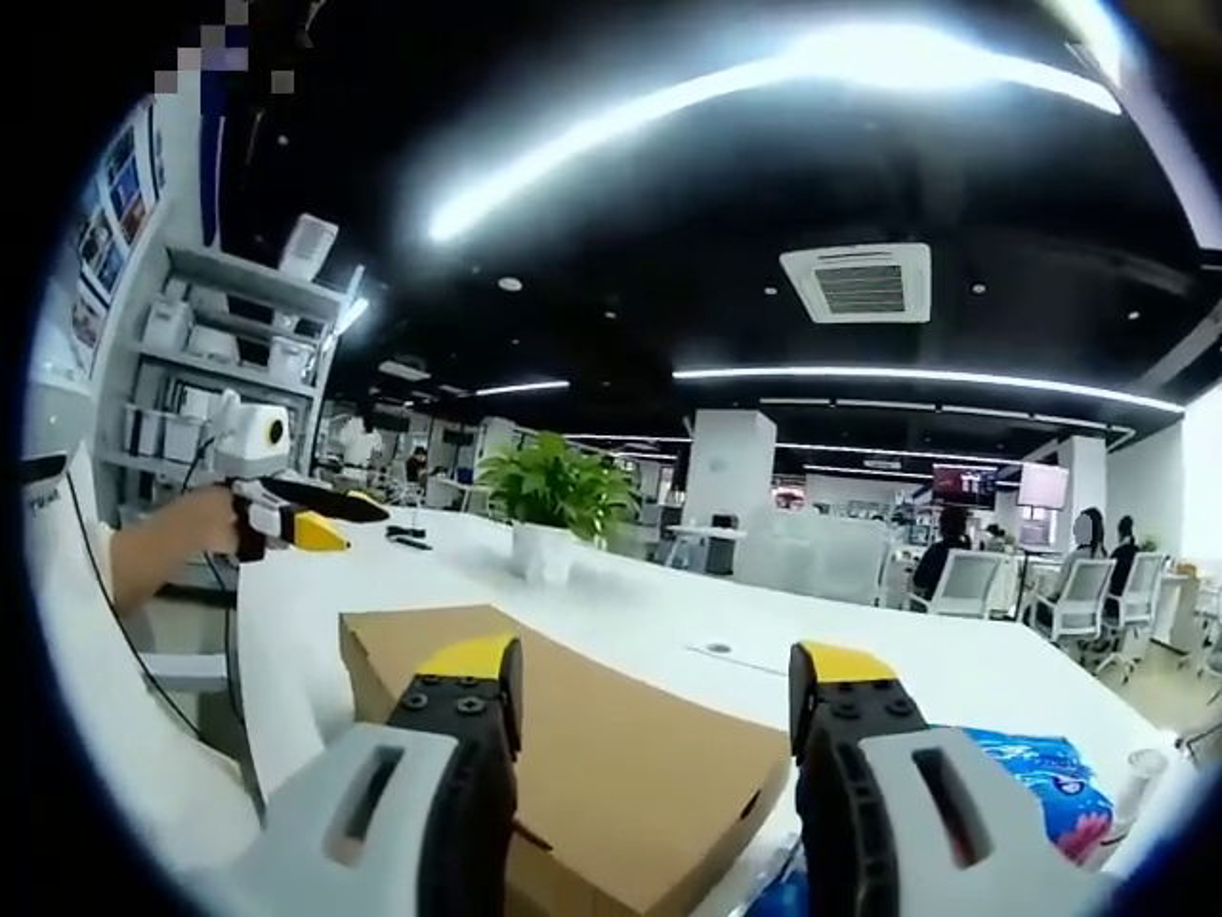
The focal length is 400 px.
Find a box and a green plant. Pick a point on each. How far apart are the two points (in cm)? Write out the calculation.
Box: at (646, 788), depth ≈ 12.9 cm
Green plant: at (545, 482), depth ≈ 80.5 cm
Offset in the image plane ≈ 22.9 cm
Depth offset = 80.5 - 12.9 = 67.6 cm
Straight-line distance = √(offset in the image plane² + depth offset²) = √(22.9² + 67.6²) = 71.4 cm
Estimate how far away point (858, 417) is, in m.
4.934
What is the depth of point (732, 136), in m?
1.435
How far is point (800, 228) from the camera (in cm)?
197.2
